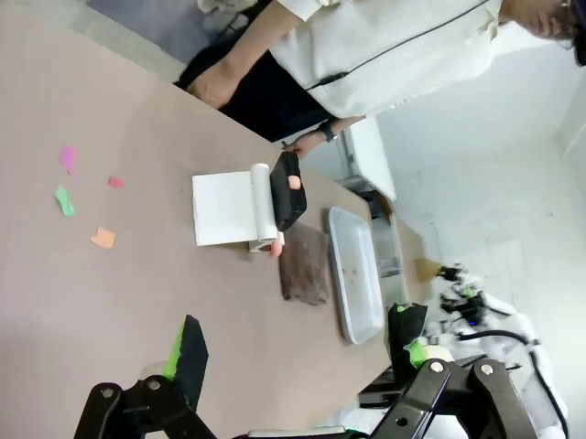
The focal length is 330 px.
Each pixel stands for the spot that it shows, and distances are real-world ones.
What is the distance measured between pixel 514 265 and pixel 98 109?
164.86 inches

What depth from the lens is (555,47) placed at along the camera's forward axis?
5.965 feet

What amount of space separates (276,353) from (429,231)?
12.803 ft

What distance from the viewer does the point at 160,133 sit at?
1.359 ft

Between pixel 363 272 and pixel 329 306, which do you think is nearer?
pixel 329 306

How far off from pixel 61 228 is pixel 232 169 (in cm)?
31.9

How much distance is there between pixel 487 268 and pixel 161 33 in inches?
156.10

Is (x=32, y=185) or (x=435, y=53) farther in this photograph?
(x=435, y=53)

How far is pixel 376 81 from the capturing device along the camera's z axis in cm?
70.0

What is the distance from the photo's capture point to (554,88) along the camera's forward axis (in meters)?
2.31

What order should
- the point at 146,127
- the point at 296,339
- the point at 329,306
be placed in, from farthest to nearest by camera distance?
1. the point at 329,306
2. the point at 296,339
3. the point at 146,127

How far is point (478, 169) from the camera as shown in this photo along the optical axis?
3832 millimetres

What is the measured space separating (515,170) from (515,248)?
1012mm

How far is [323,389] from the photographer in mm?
644

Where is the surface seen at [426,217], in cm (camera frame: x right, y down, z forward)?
(165.9, -25.3, 409.3)

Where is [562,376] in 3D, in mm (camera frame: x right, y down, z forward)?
(3117, 1655, 2760)

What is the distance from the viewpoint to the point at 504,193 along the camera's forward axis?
3617 mm

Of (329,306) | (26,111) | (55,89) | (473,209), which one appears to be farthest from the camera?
(473,209)

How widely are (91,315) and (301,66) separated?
2.105 feet

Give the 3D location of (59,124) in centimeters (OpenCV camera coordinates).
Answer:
(-26.0, -12.1, 27.7)

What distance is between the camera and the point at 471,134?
11.192 ft

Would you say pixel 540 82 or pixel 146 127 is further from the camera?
pixel 540 82

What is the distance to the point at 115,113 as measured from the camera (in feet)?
1.15
